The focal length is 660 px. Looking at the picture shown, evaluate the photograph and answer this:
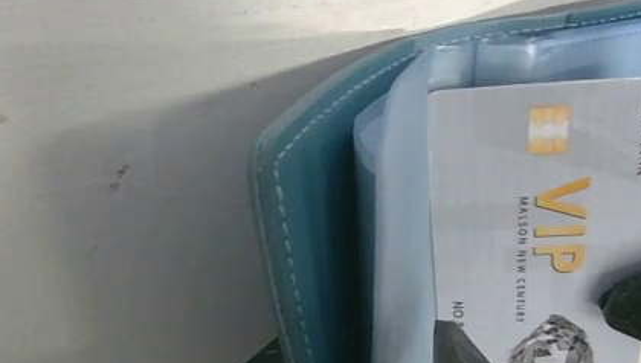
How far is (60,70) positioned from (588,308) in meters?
0.124

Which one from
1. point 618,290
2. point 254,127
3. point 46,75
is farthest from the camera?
point 618,290

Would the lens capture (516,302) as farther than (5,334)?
Yes

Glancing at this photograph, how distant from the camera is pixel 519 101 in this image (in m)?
0.132

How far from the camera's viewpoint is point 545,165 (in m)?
0.138

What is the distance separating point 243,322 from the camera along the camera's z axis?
13.8 centimetres

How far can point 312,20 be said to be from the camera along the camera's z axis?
0.123m

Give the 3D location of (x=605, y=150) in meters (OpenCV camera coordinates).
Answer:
(0.060, -0.007, 0.136)

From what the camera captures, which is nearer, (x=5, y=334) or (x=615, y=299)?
(x=5, y=334)

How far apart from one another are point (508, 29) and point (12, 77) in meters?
0.095

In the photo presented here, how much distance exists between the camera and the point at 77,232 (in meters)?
0.113

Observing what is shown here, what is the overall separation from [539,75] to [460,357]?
66 millimetres

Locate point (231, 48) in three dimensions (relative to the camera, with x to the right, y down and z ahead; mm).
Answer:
(-14, -22, 117)

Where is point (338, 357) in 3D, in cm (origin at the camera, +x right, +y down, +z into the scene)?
(0.3, 3.1, 11.6)

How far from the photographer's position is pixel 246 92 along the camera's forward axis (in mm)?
121

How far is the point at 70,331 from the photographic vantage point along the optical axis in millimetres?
118

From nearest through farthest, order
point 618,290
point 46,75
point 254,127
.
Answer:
point 46,75 < point 254,127 < point 618,290

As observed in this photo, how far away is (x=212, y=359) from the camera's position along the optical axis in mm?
137

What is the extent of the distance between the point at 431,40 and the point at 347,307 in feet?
0.187

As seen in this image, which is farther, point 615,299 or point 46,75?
point 615,299

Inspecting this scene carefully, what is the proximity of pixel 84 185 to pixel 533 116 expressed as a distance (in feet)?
0.279

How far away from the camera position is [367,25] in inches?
5.13

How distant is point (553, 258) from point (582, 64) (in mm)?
44
